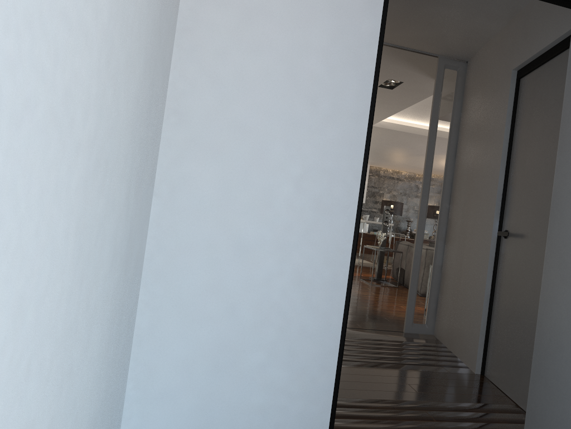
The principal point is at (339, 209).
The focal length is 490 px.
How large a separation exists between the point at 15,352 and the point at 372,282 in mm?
6995

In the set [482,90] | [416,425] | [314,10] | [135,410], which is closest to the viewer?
[135,410]

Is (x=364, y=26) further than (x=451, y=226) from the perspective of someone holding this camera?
No

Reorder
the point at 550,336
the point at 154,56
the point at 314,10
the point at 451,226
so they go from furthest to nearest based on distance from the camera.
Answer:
1. the point at 451,226
2. the point at 550,336
3. the point at 314,10
4. the point at 154,56

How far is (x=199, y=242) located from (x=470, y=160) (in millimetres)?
2787

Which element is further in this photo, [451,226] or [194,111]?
[451,226]

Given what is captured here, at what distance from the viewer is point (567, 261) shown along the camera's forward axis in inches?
80.1

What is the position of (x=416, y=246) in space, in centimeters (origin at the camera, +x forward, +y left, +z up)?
(438, -69, -33)

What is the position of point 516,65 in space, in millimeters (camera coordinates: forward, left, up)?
(3318, -1200, 972)

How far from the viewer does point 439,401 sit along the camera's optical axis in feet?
8.81

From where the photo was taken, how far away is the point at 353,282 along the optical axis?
7.50 meters

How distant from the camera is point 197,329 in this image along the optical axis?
1809 mm

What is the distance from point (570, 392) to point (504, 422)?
723mm

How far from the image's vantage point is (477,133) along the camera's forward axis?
3.94 m

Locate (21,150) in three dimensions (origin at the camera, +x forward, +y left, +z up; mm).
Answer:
(551, 357, 66)

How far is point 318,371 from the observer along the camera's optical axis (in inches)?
75.7

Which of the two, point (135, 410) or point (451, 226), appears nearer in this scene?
point (135, 410)

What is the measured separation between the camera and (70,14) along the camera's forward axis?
2.13ft

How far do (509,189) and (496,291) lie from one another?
0.70 meters

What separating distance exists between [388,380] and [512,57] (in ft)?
7.59

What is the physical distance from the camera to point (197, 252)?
71.1 inches

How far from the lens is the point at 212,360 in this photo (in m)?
1.82

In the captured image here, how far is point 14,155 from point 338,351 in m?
1.58
